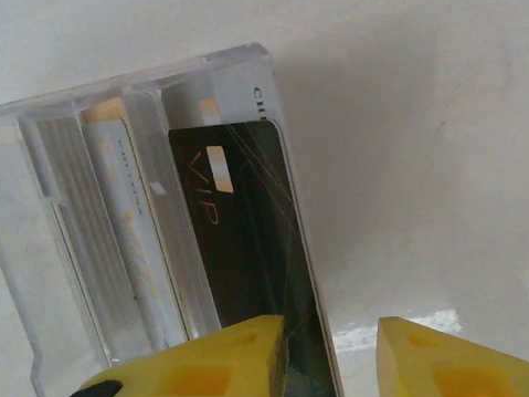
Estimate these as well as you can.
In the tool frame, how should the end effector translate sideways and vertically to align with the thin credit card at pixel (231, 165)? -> Left 2.2 cm, up 3.3 cm.
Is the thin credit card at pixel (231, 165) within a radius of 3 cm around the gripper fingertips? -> No.
